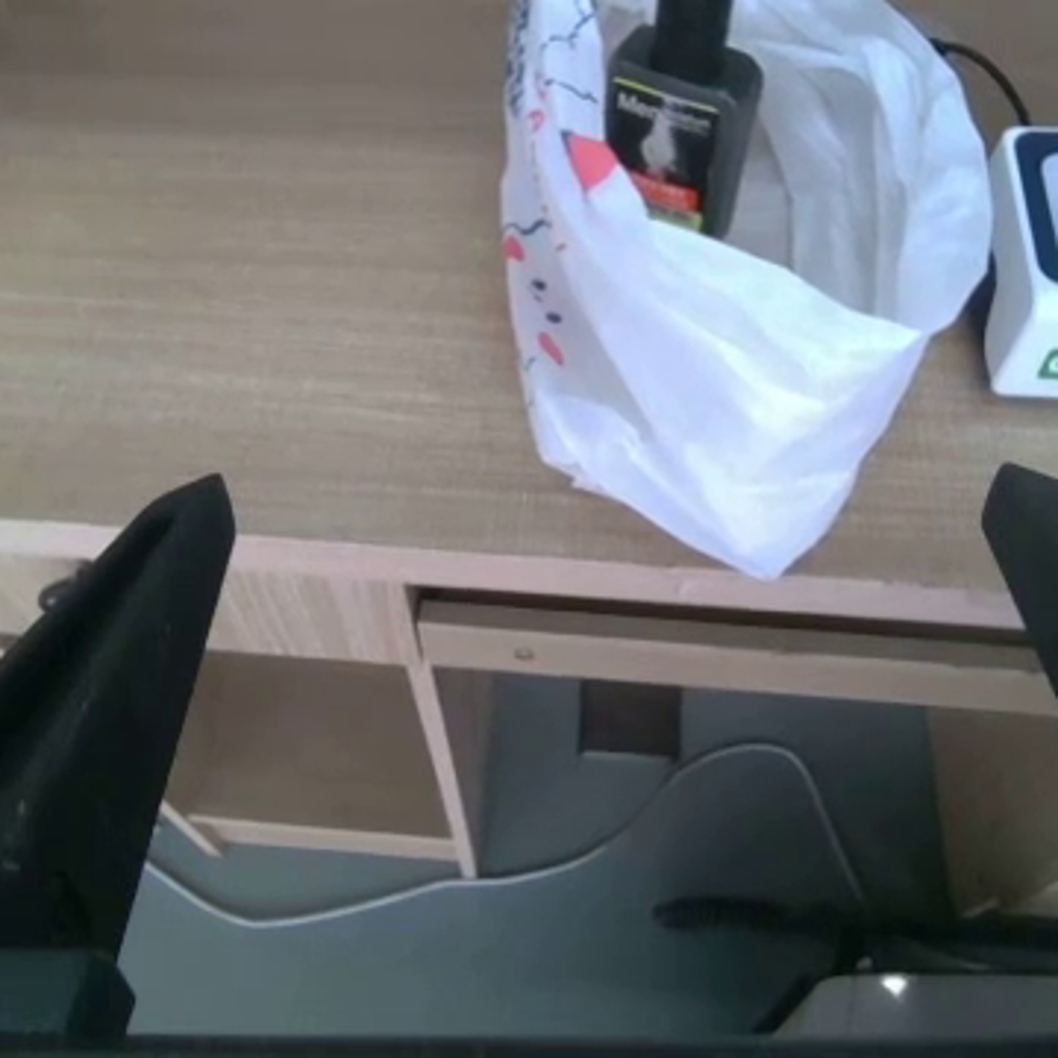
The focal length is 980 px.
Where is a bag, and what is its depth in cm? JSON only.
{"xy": [721, 365], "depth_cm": 29.8}
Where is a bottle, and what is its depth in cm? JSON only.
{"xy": [686, 83], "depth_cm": 38.0}
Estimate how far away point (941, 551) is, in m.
0.373
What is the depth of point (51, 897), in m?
0.080
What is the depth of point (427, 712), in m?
0.592
